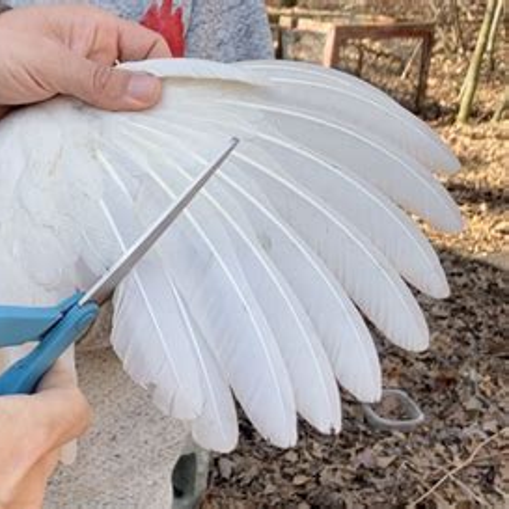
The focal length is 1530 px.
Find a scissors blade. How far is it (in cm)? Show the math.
Position in the image: (151, 233)
Endpoints: (81, 304), (237, 140)
Size in the image = sqrt((237 - 81)**2 + (304 - 140)**2) = 226 px
Actual size ~ 10.5 cm
Distance = focal length * actual size / size in the image = 1530 * 10.5 / 226 = 71.1 cm
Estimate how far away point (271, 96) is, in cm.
86.2
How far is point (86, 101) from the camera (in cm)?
81.5
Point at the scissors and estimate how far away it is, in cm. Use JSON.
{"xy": [32, 321], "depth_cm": 66.7}
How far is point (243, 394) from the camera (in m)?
0.777
